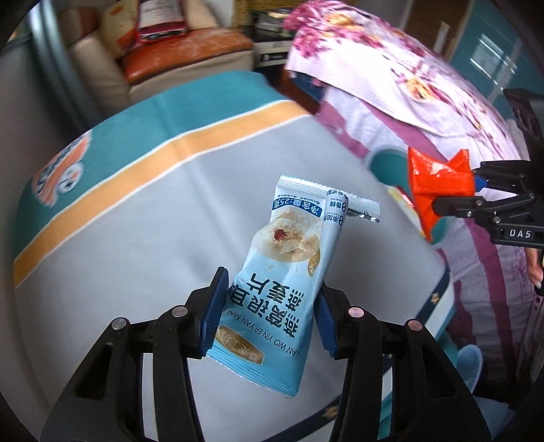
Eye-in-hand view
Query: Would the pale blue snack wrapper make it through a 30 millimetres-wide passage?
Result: no
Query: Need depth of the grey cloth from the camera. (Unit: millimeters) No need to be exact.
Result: 203 millimetres, roughly.
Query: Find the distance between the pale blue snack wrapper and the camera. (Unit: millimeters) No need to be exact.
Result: I'd say 103 millimetres.
